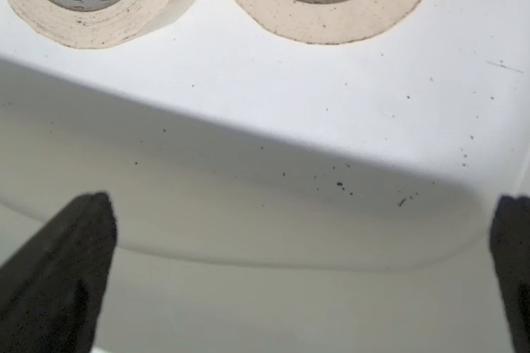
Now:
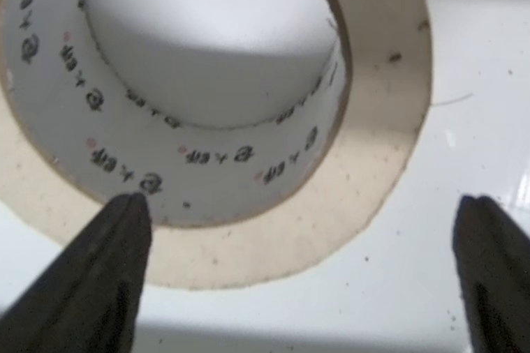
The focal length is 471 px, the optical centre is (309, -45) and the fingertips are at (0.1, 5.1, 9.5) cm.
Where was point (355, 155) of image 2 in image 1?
out of view
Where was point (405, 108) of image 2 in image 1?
out of view
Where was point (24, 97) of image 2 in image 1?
out of view
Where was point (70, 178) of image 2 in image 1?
out of view
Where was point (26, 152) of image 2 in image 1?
out of view
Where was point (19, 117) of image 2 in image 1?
out of view
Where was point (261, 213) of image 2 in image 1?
out of view
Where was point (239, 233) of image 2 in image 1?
[340, 8]
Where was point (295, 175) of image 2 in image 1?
out of view
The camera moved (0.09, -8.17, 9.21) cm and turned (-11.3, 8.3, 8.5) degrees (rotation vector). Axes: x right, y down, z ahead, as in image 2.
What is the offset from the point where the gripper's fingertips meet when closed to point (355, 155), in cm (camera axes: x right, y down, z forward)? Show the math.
Same point in image 1: out of view, so can't triangulate
Depth by eye ≈ 10.5 cm
Right of the camera ≈ 1.0 cm
Down from the camera ≈ 4.2 cm
From the fingertips = (right, down, depth) - fingertips = (1.0, 4.2, 10.5) - (0.1, 5.1, 9.5) = (0.9, -0.9, 1.0) cm
Would the fingertips close on that exact spot? maybe
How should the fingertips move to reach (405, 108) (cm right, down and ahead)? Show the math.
Same point in image 1: out of view, so can't triangulate
Depth by eye ≈ 10.2 cm
Right of the camera ≈ 2.1 cm
Down from the camera ≈ 3.1 cm
From the fingertips = (right, down, depth) - fingertips = (2.1, 3.1, 10.2) - (0.1, 5.1, 9.5) = (2.0, -2.0, 0.7) cm
Would the fingertips close on that exact spot? no
